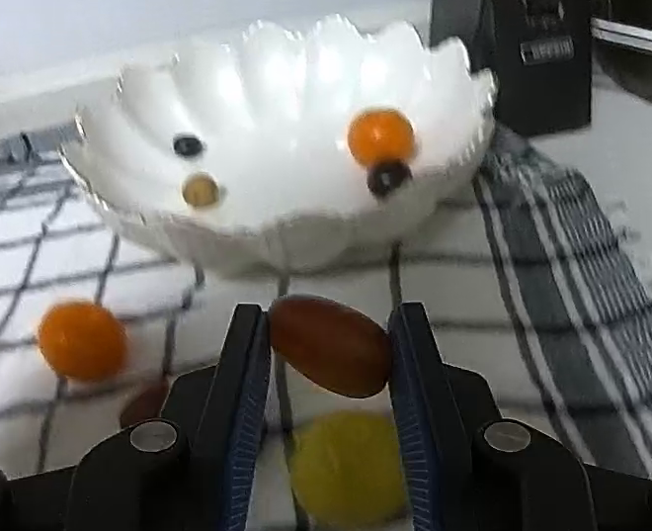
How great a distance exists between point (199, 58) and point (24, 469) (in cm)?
34.9

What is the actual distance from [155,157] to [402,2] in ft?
0.934

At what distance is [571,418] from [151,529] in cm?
23.1

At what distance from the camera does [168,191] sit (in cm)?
41.6

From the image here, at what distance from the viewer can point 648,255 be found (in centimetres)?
32.2

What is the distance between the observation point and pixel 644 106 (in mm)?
453

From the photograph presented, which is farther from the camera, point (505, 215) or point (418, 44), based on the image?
point (418, 44)

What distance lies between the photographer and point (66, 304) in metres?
0.295

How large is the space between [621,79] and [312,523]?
444mm

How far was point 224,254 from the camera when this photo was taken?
308 mm

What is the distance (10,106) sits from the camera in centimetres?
52.2

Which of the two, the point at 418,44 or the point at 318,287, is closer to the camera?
the point at 318,287

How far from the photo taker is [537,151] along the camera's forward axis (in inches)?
15.78

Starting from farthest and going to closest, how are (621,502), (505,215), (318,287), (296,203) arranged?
(296,203), (505,215), (318,287), (621,502)

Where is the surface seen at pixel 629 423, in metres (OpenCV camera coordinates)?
(0.135, 0.076, 0.245)

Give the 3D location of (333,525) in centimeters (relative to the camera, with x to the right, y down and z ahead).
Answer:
(0.3, 10.2, 22.3)

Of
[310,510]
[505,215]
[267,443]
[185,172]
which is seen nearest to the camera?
[310,510]

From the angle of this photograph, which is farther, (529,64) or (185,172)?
(185,172)

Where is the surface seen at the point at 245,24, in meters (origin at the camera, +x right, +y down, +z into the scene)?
(-0.076, -0.222, 0.530)

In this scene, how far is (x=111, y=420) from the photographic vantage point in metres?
0.282

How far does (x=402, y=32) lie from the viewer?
17.71 inches

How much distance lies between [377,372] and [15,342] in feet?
0.933

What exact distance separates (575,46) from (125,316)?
355 mm
